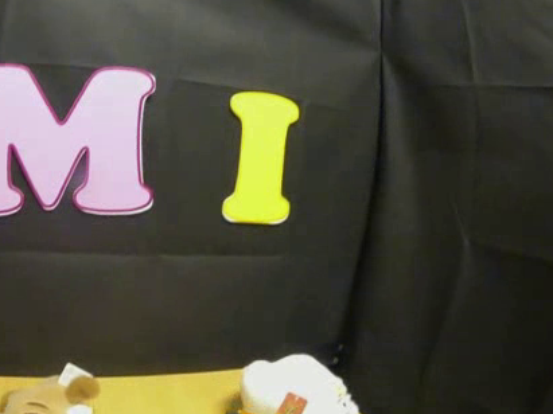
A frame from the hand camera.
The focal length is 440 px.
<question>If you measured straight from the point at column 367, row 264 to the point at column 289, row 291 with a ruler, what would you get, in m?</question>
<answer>about 0.239 meters</answer>
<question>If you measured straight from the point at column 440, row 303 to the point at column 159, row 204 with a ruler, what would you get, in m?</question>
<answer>about 0.660 meters</answer>
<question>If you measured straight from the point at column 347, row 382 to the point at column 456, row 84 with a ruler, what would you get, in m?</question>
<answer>about 0.889 meters</answer>
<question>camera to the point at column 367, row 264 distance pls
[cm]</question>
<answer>about 110.3 centimeters</answer>
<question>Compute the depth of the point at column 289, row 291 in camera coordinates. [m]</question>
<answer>about 0.989 meters</answer>
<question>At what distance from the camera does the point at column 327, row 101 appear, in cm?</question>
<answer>about 100.6 centimeters</answer>
